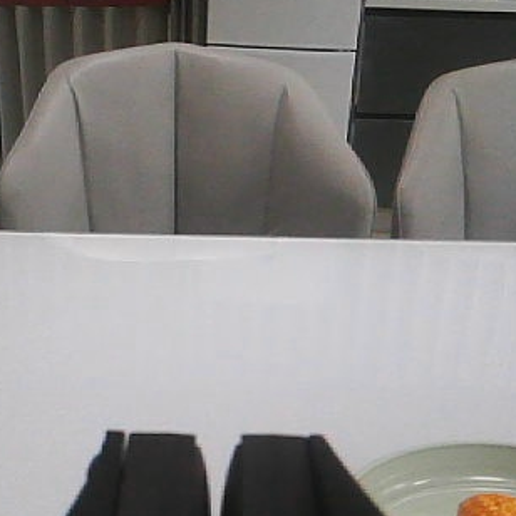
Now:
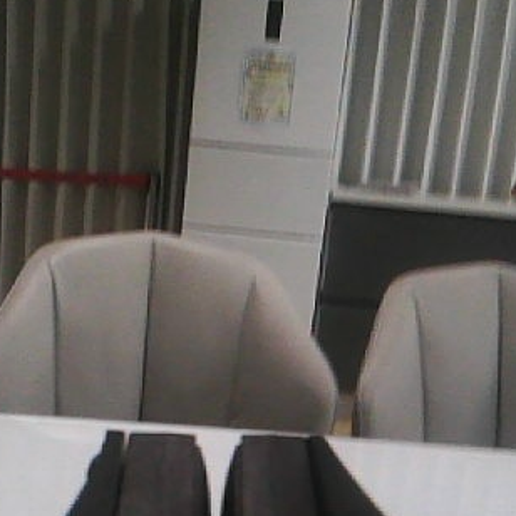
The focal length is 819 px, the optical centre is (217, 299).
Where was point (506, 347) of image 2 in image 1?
out of view
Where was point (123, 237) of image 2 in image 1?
[144, 49]
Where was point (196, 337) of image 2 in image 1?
[227, 150]
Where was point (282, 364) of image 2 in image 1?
[316, 172]
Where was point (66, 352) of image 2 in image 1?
[95, 172]
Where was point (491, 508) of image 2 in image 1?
out of view
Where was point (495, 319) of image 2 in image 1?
out of view
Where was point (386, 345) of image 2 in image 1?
[425, 147]
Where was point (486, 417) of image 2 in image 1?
out of view
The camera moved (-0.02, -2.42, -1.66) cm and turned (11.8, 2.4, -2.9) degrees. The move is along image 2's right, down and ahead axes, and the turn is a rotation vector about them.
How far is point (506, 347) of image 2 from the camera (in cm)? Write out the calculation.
In image 1: out of view, so can't triangulate
Estimated depth ≈ 122.4 cm
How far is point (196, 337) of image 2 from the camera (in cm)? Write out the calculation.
In image 1: (227, 150)
Lens distortion: small
Corrected for the turn = (227, 150) rotated by (-11.8, -2.4, 2.9) degrees = (196, 320)
Disparity in y = 320 − 337 = -17 px
Pixels from centre = 320 − 299 = 21 px
Depth = (focal length × move down − pixels from centre × move ahead) / disparity = (819 × (-2.42) − 21 × (-1.66)) / (-17) = (-1981.98 − (-34.86)) / (-17) = -1947.12 / (-17) = 114.5 cm
